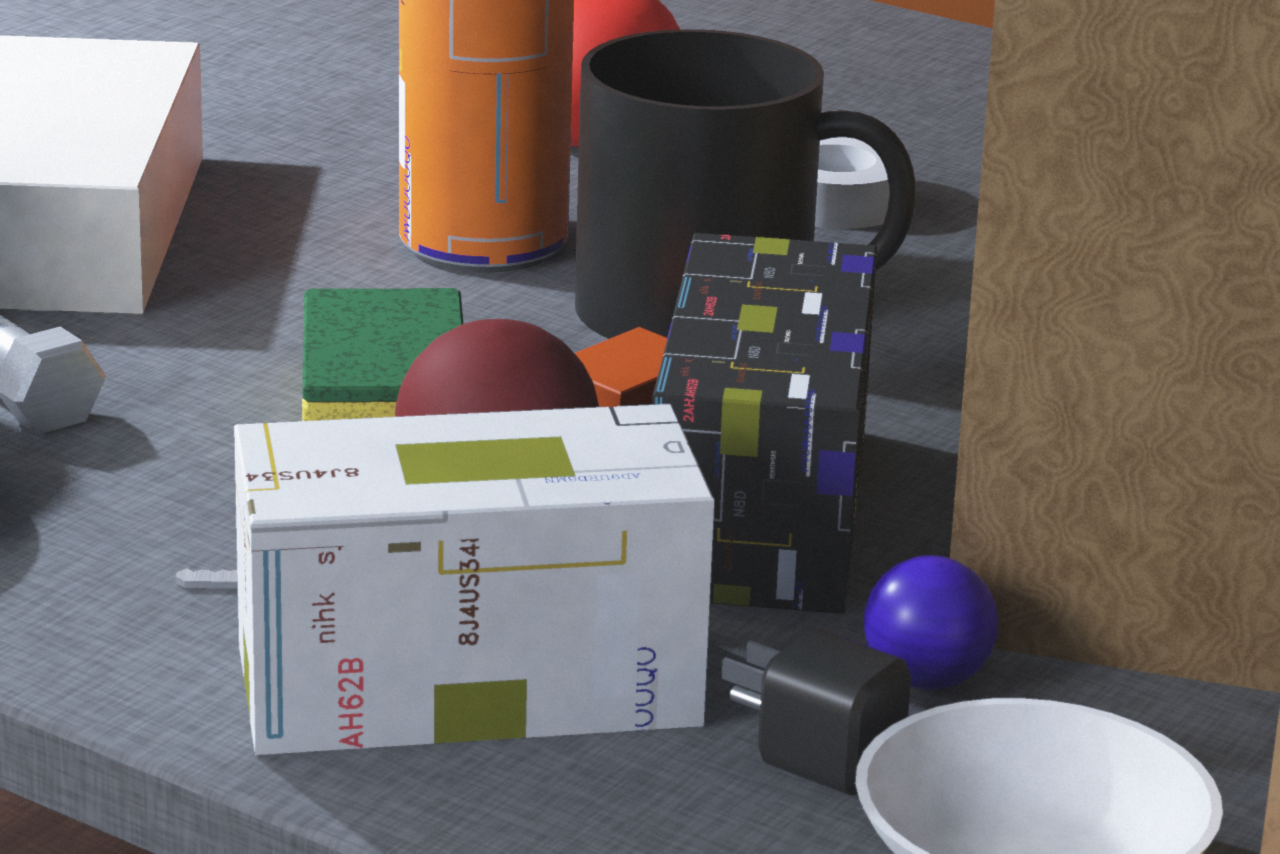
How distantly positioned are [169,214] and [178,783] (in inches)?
15.71

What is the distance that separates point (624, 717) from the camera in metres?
0.958

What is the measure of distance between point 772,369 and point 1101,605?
0.408 feet

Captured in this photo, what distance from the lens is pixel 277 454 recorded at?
0.949 m

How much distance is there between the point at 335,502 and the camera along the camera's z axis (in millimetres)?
922

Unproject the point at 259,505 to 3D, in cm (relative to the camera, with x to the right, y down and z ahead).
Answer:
(-10.6, 2.2, 91.9)

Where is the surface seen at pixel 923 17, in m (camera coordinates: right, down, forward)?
(0.135, -0.195, 1.573)

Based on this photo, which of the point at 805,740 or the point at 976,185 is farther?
the point at 976,185

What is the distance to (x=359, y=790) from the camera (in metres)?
0.928

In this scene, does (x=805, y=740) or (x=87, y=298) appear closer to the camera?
(x=805, y=740)

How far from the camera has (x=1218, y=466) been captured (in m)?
0.970

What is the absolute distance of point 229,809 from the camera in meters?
0.922

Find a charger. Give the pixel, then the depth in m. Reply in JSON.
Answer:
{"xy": [820, 703], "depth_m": 0.921}

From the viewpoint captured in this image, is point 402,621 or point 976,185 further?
point 976,185

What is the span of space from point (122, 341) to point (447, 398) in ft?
0.672

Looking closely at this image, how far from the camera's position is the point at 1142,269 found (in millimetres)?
951

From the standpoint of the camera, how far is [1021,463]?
38.83 inches

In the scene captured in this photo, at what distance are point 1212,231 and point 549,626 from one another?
0.219m
